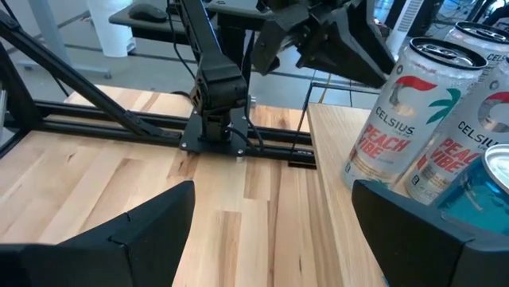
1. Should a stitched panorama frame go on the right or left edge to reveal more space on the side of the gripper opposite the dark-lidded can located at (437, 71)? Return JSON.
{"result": "left"}
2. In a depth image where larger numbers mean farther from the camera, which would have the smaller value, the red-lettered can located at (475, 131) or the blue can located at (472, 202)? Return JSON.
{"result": "the blue can"}
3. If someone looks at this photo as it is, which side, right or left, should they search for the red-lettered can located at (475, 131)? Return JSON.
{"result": "right"}
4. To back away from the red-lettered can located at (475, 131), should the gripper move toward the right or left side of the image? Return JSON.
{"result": "left"}
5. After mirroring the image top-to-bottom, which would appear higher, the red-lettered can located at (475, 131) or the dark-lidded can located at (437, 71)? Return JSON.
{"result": "the red-lettered can"}
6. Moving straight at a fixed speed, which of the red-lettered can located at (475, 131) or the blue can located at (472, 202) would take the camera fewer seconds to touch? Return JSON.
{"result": "the blue can"}
